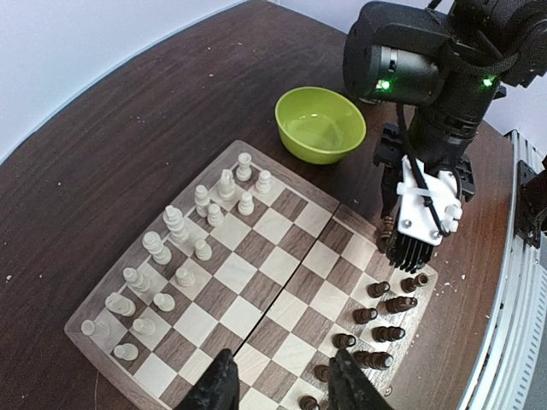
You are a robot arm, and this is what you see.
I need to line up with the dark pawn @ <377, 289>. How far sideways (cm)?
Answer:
8.8 cm right
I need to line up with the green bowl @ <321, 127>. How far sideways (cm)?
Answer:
4.9 cm right
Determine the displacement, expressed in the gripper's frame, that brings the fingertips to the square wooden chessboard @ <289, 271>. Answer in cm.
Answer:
0.5 cm right, 7.5 cm down, 16.1 cm forward
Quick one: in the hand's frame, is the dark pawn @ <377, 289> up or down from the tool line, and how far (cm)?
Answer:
8.5 cm down
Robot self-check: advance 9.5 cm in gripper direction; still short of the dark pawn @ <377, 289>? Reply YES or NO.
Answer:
YES
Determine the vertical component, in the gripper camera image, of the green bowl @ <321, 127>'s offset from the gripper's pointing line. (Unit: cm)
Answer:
3.8 cm up
